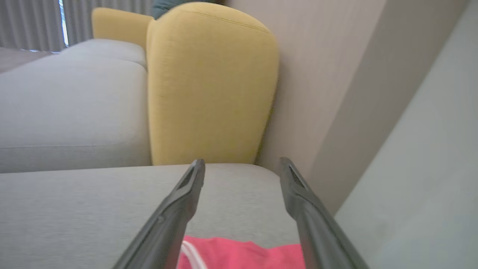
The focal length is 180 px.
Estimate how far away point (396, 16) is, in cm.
27.9
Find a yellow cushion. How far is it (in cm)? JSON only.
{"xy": [213, 53], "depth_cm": 36.6}
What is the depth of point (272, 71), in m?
0.43
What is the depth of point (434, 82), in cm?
38.3
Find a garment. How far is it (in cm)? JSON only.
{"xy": [216, 252], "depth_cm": 19.5}
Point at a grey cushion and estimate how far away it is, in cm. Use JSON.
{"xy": [75, 213], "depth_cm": 22.9}
